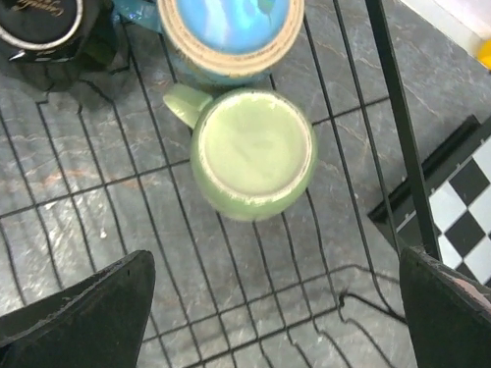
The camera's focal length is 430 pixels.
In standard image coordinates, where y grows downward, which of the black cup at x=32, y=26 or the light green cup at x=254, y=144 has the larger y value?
the light green cup
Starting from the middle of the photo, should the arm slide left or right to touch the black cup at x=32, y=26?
left
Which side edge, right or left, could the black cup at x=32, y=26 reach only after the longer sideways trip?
right
